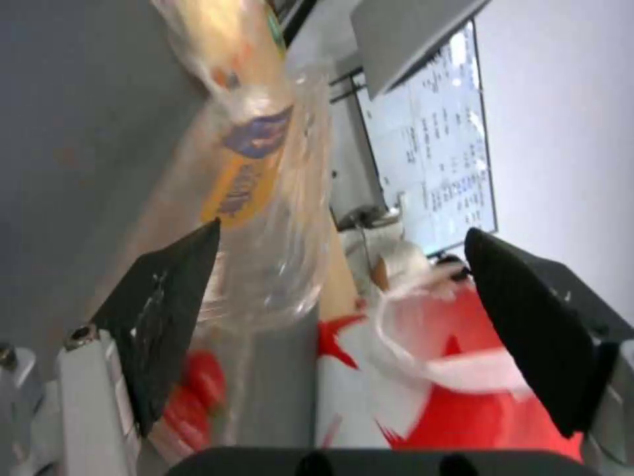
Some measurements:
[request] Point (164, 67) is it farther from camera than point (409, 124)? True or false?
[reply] False.
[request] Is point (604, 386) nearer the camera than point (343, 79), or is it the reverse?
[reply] Point (604, 386).
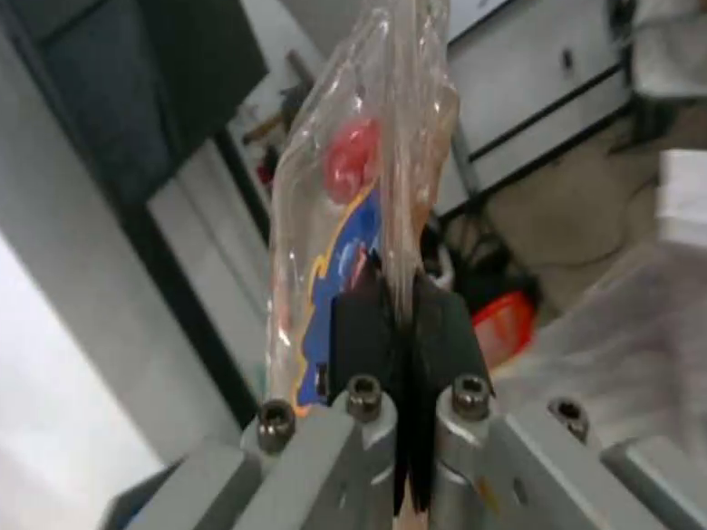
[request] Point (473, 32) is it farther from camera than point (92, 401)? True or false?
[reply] True.
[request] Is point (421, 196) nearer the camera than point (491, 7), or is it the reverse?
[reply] Point (421, 196).
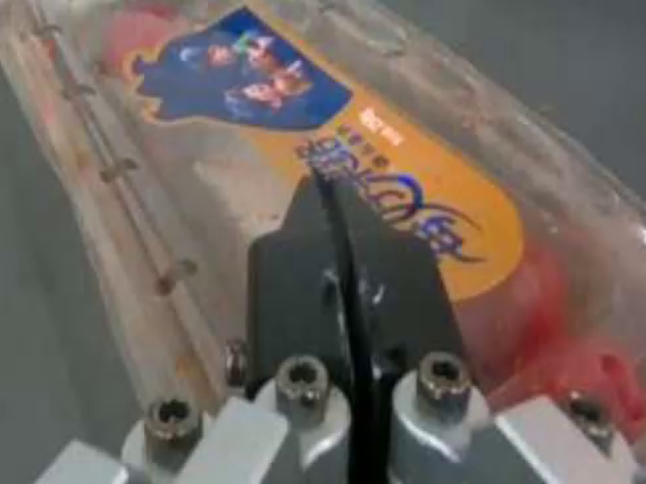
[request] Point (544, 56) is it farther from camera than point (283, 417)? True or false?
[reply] True.
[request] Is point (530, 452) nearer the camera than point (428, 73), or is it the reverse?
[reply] Point (530, 452).
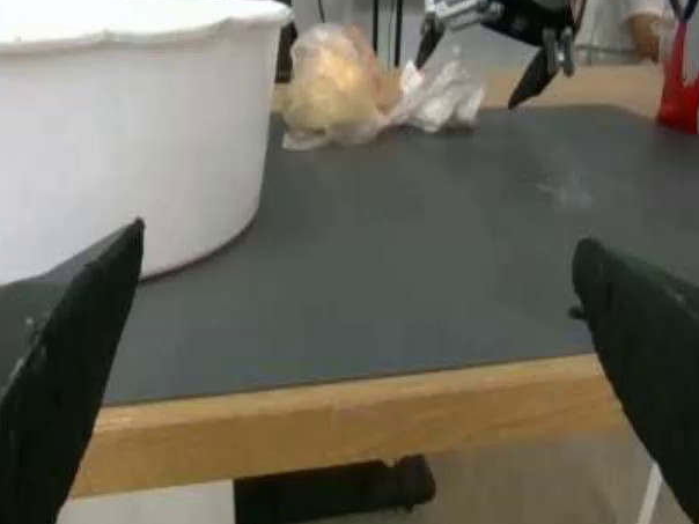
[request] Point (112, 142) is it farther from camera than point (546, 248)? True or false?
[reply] False.
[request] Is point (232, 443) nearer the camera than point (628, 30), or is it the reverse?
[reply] Point (232, 443).
